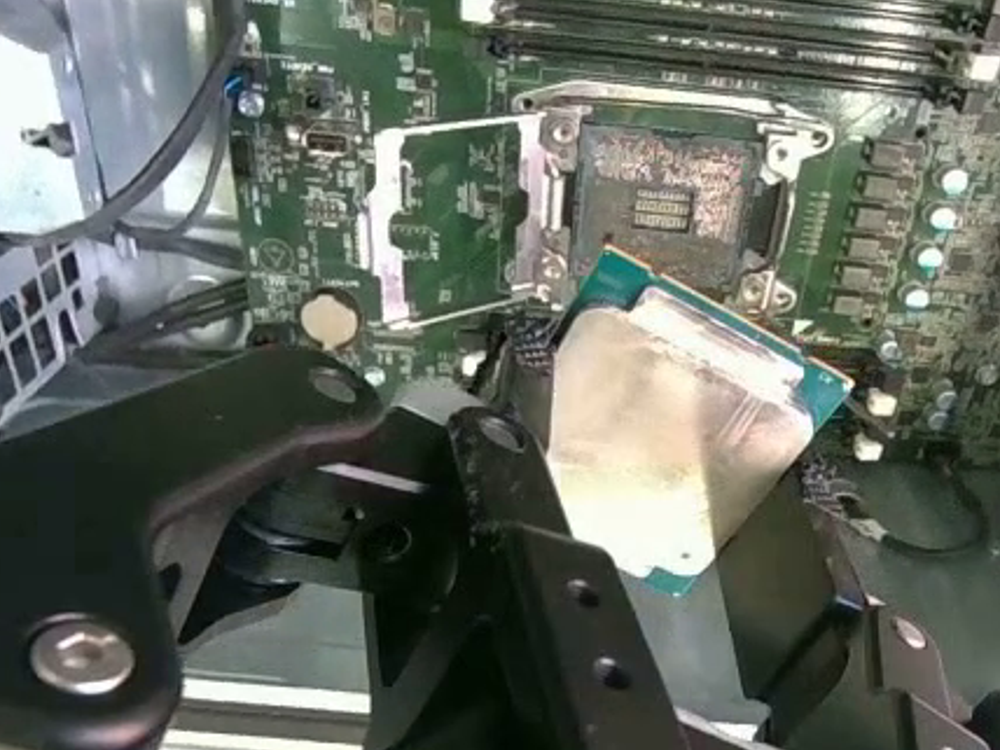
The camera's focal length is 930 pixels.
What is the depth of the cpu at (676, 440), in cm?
15.4
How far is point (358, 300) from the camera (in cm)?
33.2
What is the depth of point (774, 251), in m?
0.314
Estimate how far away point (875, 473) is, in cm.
36.2
